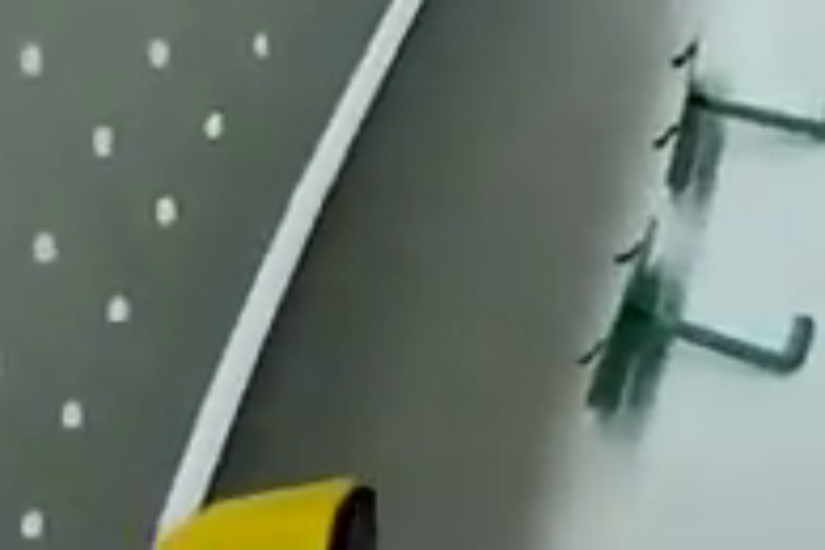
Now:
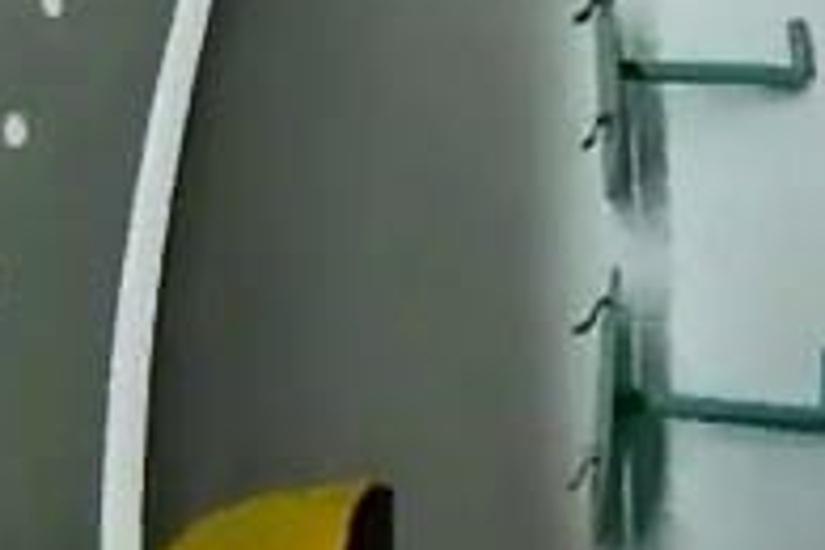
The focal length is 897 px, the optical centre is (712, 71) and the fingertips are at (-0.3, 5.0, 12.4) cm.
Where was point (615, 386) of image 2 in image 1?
[629, 300]
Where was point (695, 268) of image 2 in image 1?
[717, 254]
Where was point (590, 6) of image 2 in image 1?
[684, 54]
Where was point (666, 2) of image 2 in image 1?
[745, 65]
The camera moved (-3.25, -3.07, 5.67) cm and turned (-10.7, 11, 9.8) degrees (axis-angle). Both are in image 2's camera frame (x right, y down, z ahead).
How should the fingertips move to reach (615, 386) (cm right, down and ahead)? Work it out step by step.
Match in image 1: (629, 300)
Lens distortion: small
Corrected for the turn = (629, 300) rotated by (10.7, -11, -9.8) degrees = (483, 158)
Parallax in y = 158 - 386 = -228 px
Pixels from centre = 158 - 71 = 87 px
Depth = (focal length * move down - pixels from centre * move ahead) / parallax = (897 * (-3.07) - 87 * 5.67) / (-228) = (-2753.79 - 493.29) / (-228) = -3247.08 / (-228) = 14.2 cm
Right of the camera ~ -1.6 cm
Down from the camera ~ 5.2 cm
From the fingertips = (right, down, depth) - fingertips = (-1.6, 5.2, 14.2) - (-0.3, 5.0, 12.4) = (-1.3, 0.2, 1.8) cm
Between the fingers? no
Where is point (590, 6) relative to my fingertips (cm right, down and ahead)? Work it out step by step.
Match in image 1: (684, 54)
Lens distortion: small
Corrected for the turn = (684, 54) rotated by (10.7, -11, -9.8) degrees = (489, -98)
Parallax in y = -98 - 6 = -104 px
Pixels from centre = -98 - 71 = -169 px
Depth = (focal length * move down - pixels from centre * move ahead) / parallax = (897 * (-3.07) - (-169) * 5.67) / (-104) = (-2753.79 - (-958.23)) / (-104) = -1795.56 / (-104) = 17.3 cm
Right of the camera = (x - centre x) * depth / focal length = (590 - 712) * 17.3 / 897 = -2.4 cm
Down from the camera = (y - centre y) * depth / focal length = (6 - 71) * 17.3 / 897 = -1.3 cm
From the fingertips = (right, down, depth) - fingertips = (-2.4, -1.3, 17.3) - (-0.3, 5.0, 12.4) = (-2.1, -6.3, 4.9) cm
Between the fingers? no
